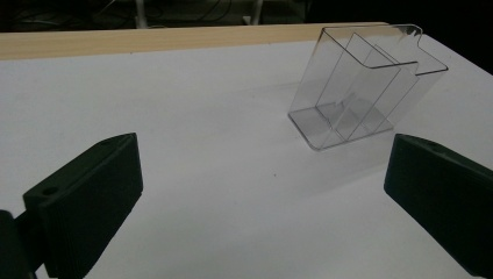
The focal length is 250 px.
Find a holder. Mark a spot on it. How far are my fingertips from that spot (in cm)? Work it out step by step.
Where the fingertips would meet: pixel (268, 156), depth ≈ 11.4 cm
Holder: pixel (372, 72), depth ≈ 19.1 cm
Forward = object depth - fingertip depth = 19.1 - 11.4 = 7.7 cm
Right of the fingertips ≈ 8.6 cm
Down from the fingertips ≈ -5.8 cm
Straight-line distance = √(forward² + right² + down²) = √(7.7² + 8.6² + (-5.8)²) = 12.9 cm
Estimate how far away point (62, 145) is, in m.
0.213
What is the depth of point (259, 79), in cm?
32.5
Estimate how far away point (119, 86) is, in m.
0.273
